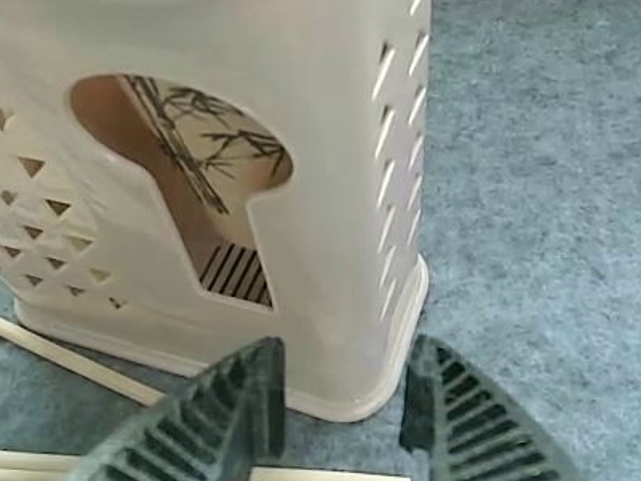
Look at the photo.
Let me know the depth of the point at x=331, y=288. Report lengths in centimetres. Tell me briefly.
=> It's 17.6 cm away.
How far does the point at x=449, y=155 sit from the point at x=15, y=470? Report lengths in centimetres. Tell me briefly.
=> Estimated: 19.3 cm.
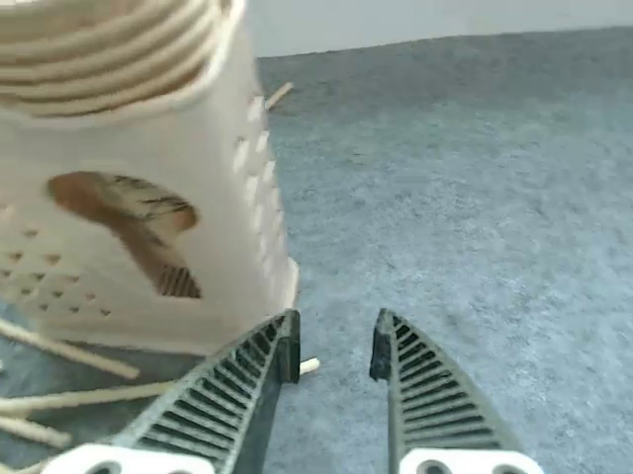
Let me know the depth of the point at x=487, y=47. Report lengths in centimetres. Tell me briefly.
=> It's 43.4 cm away.
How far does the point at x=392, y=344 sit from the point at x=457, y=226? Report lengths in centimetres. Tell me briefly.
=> Estimated: 19.2 cm.
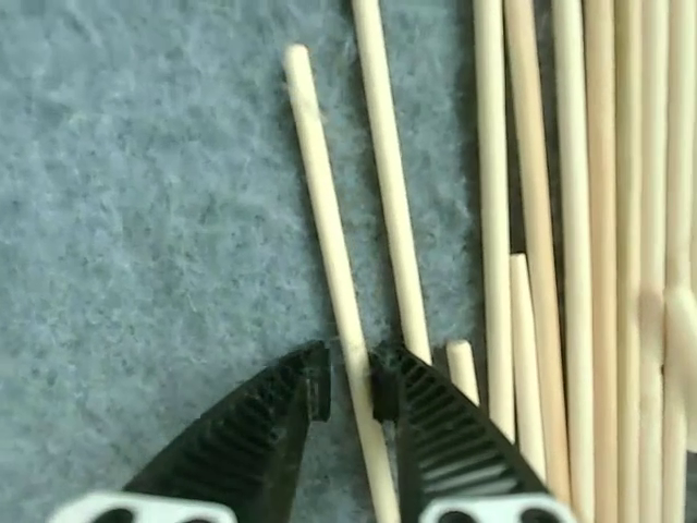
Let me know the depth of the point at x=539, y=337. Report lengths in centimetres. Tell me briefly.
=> It's 11.7 cm away.
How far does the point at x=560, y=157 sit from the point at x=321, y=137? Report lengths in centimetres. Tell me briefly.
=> Estimated: 5.4 cm.
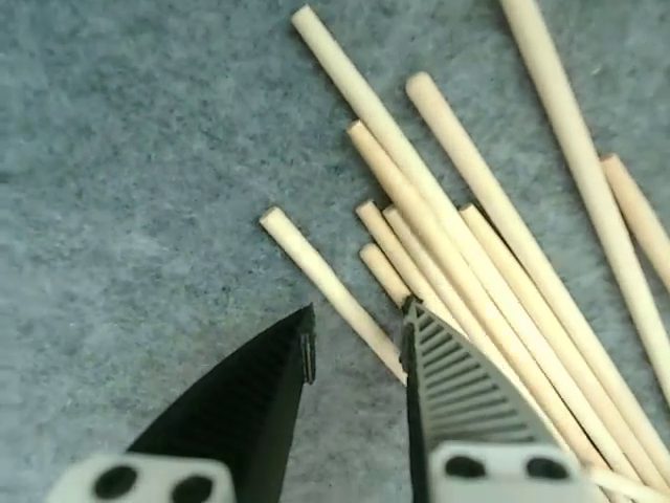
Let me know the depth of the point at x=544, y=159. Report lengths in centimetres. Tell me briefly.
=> It's 9.7 cm away.
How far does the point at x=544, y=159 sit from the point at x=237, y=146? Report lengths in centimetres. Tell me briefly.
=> Estimated: 6.3 cm.
